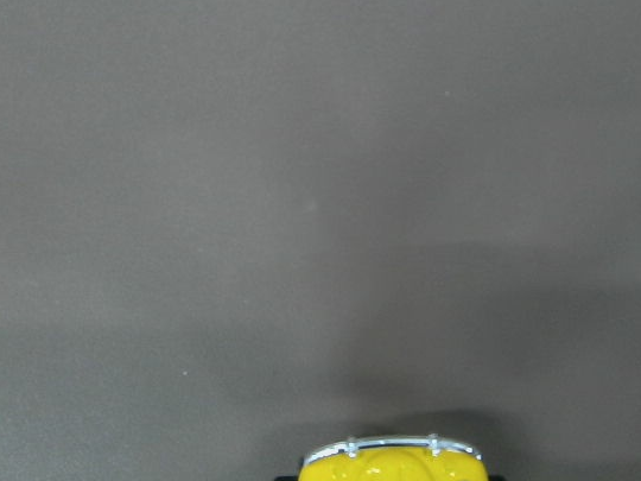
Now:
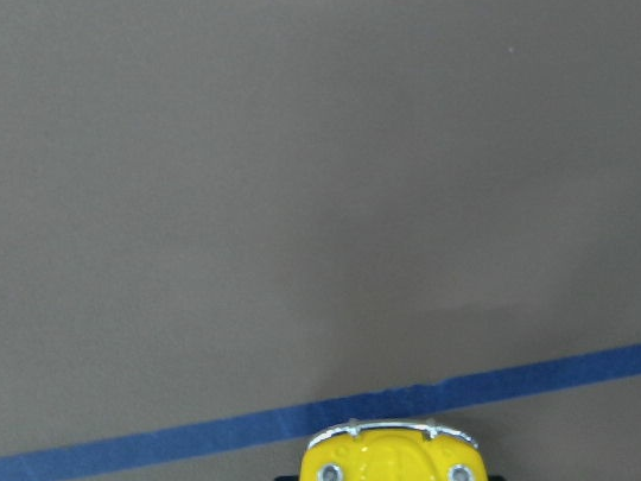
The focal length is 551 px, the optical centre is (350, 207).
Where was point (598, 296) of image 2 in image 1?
out of view
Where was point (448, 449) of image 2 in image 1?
moved
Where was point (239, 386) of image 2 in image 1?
out of view
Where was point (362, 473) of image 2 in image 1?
moved
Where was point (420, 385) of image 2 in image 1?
out of view
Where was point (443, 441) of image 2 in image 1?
moved
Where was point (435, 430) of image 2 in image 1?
moved
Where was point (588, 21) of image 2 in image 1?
out of view
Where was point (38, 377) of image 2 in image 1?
out of view
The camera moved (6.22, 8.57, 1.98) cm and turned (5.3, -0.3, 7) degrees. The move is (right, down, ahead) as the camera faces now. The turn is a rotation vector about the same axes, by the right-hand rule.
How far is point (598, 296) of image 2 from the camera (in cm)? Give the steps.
Match in image 1: out of view, so can't triangulate
Depth ≈ 16.6 cm
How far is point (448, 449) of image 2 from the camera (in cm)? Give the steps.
Match in image 1: it moved, so can't triangulate
Depth ≈ 13.6 cm
